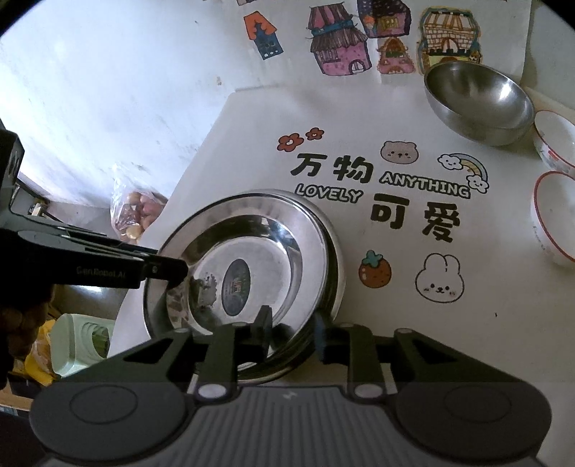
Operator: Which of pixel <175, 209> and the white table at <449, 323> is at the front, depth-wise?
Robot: white table at <449, 323>
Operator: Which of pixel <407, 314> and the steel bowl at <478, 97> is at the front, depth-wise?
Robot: pixel <407, 314>
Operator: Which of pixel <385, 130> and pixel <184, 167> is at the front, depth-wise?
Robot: pixel <385, 130>
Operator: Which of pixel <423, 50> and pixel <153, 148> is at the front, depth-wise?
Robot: pixel <423, 50>
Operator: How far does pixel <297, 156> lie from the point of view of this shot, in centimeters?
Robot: 28
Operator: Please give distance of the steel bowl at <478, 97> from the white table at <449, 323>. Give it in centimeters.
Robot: 25
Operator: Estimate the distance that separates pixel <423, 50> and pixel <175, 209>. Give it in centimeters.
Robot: 38
